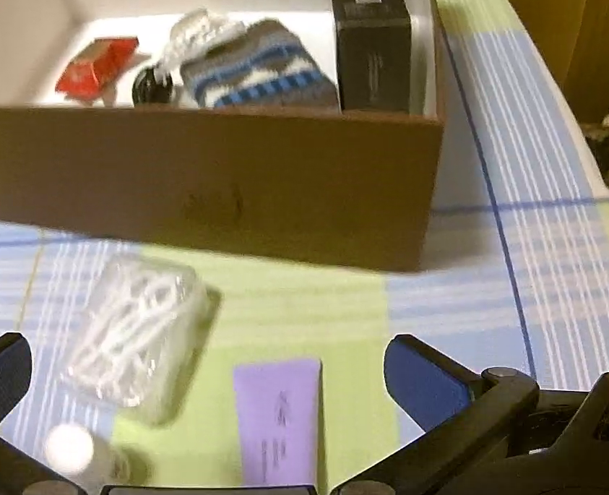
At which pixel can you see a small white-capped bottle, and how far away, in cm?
[77, 453], 20.9 cm

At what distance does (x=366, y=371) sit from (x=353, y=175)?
10.3 cm

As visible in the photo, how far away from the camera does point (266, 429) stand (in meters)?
0.24

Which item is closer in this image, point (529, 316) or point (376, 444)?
point (376, 444)

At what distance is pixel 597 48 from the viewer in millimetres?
762

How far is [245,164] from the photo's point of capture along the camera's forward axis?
239 mm

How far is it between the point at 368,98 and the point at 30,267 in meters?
0.24

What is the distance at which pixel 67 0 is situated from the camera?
44.2 cm

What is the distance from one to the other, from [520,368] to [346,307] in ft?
0.33

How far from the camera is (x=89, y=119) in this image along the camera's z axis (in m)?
0.23

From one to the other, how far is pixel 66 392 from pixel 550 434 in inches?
10.25

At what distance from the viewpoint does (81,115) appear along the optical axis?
0.742 ft

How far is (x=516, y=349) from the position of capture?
271mm

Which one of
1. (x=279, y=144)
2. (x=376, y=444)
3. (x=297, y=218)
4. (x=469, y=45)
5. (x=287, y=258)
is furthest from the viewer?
(x=469, y=45)

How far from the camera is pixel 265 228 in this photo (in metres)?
0.28

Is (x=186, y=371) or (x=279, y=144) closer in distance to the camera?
(x=279, y=144)

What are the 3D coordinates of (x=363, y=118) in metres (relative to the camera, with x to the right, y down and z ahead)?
(0.023, -0.049, 0.205)

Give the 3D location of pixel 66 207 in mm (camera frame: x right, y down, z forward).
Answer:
(-143, -24, 304)
